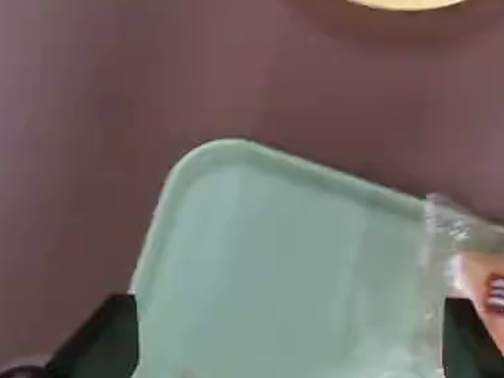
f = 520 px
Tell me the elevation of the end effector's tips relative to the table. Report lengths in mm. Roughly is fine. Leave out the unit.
127
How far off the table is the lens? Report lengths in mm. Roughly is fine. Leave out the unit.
281
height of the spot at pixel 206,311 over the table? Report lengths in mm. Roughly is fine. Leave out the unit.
0
